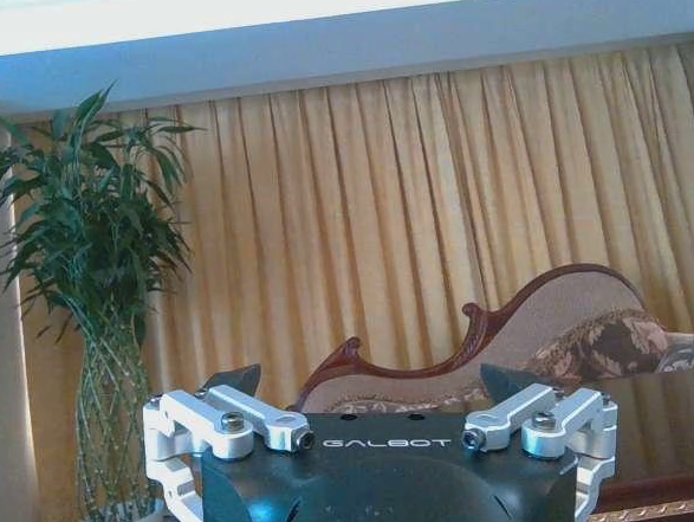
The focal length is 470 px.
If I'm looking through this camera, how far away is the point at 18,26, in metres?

The range from the camera to the point at 18,26 is 1.932 metres.

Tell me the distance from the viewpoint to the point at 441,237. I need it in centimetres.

In this image, the depth of the point at 441,237 is roughly 266.0 centimetres.

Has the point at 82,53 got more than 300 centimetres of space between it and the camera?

No.

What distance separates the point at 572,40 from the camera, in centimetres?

From the viewpoint of this photo, the point at 572,40 is 254.3 centimetres away.

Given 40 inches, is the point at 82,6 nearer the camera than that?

No.

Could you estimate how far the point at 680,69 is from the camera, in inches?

From the lens, the point at 680,69 is about 112.4 inches away.

